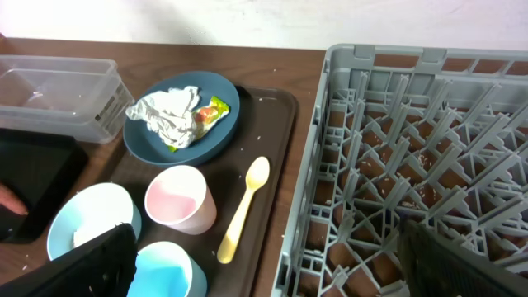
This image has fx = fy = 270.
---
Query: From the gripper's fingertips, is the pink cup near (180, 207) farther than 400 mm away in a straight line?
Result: no
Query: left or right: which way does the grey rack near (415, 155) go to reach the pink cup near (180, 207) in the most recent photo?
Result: left
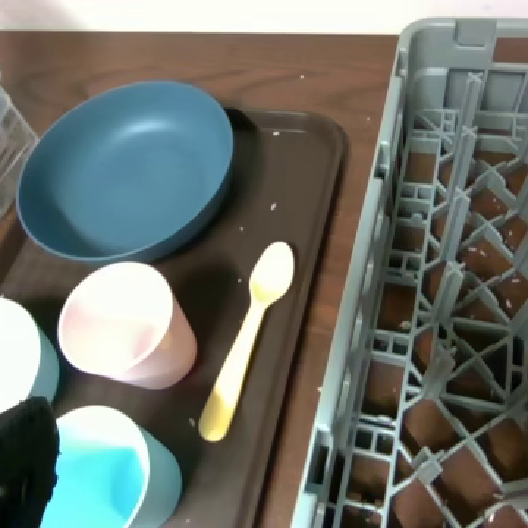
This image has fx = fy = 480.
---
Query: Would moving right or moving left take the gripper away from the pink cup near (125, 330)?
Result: right
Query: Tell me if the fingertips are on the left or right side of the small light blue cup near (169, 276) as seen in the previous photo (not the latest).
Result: right
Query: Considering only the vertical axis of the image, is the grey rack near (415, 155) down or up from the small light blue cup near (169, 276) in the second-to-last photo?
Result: up
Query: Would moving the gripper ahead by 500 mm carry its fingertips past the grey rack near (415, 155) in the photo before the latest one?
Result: yes
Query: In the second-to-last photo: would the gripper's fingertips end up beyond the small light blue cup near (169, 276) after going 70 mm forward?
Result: no
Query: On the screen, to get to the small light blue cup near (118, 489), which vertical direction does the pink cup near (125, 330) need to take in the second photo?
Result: down
